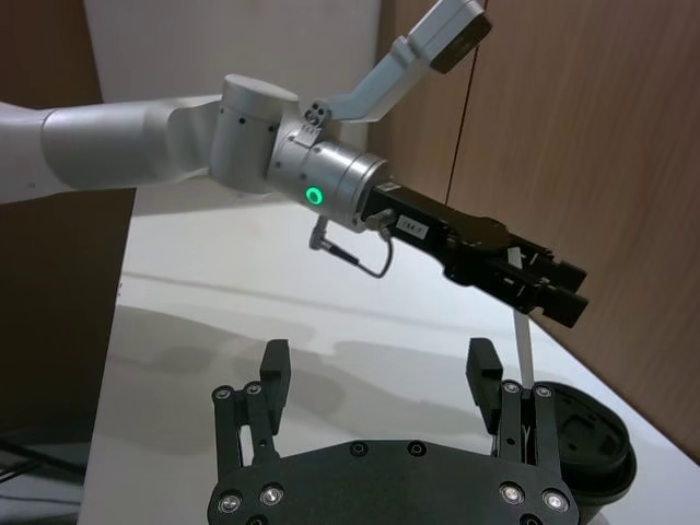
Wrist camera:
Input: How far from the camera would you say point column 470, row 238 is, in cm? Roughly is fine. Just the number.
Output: 27
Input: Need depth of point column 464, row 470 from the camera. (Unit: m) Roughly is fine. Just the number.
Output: 0.11
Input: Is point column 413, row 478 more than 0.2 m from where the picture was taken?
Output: No
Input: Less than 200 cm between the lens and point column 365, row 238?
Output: Yes
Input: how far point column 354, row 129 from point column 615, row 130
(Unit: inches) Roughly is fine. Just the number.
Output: 25
